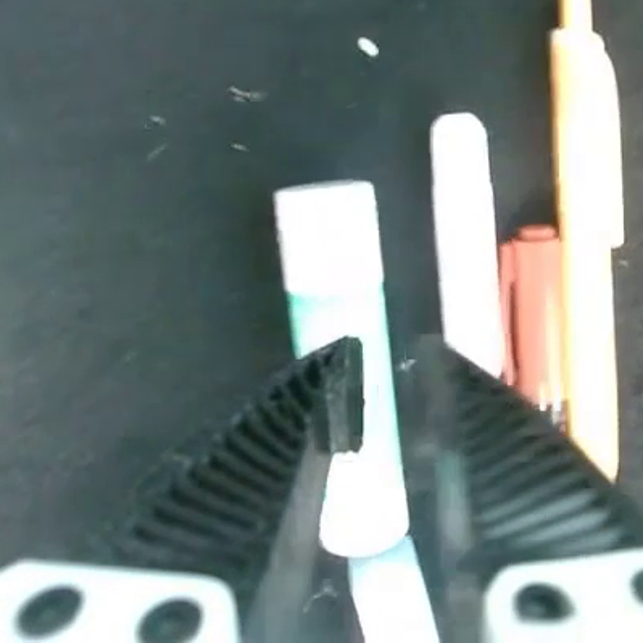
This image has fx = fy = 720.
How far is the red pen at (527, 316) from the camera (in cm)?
17.0
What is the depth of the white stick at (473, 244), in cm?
17.7
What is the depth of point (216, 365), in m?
0.175
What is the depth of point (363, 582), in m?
0.176
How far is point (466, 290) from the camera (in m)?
0.173
